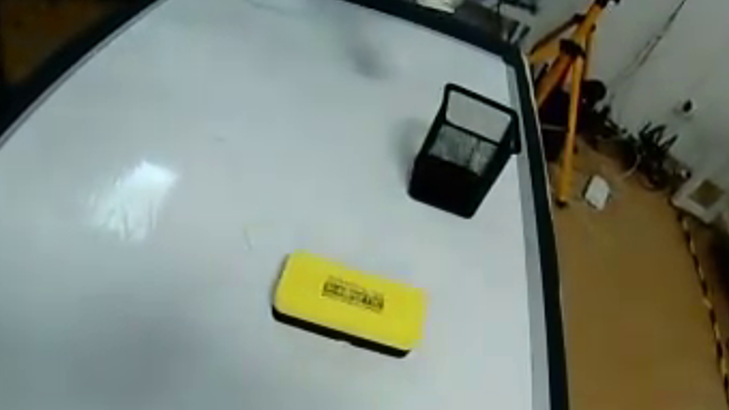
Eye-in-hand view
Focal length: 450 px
Question: 4 cm of clearance, enough for the holder?
A) No
B) Yes
Answer: A

Question: How long do you think the holder is?
A) 19 cm
B) 12 cm
Answer: B

Question: Next: the holder or the eraser, which is closer to the camera?
A) the holder
B) the eraser
Answer: B

Question: What distance separates the holder located at (459, 151) from the eraser located at (348, 301)?
A) 76 cm
B) 36 cm
C) 162 cm
D) 17 cm
Answer: D

